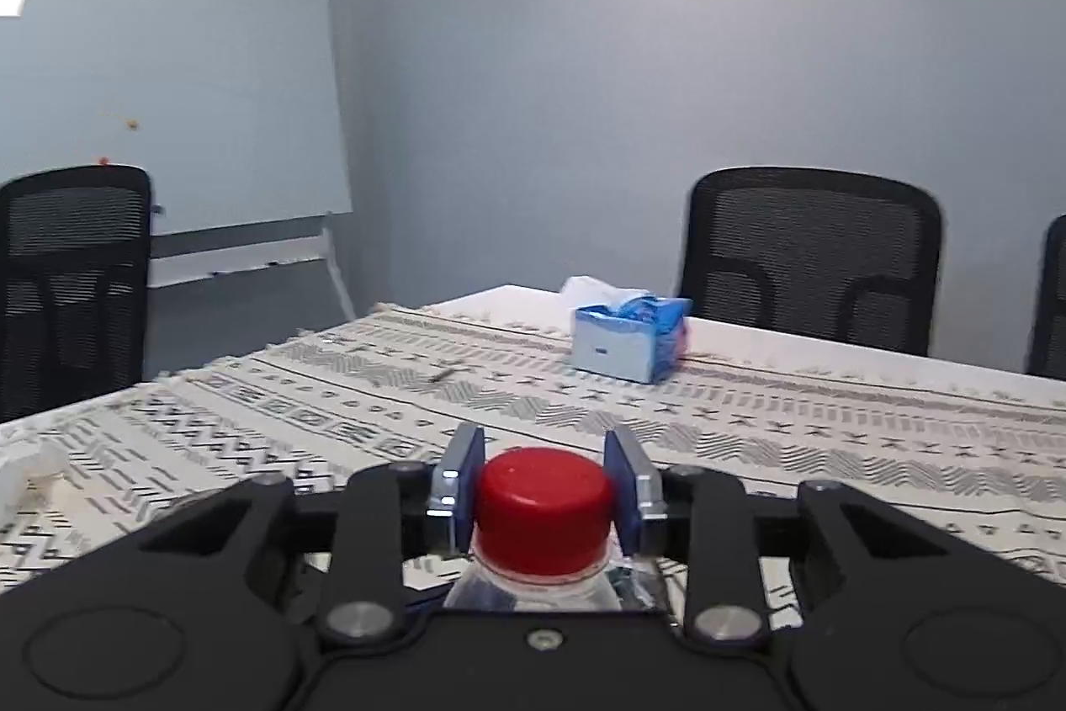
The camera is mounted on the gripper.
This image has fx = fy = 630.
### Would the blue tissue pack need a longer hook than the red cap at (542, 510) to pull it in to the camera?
yes

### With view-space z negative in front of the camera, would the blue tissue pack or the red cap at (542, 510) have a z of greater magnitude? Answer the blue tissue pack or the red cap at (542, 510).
the blue tissue pack

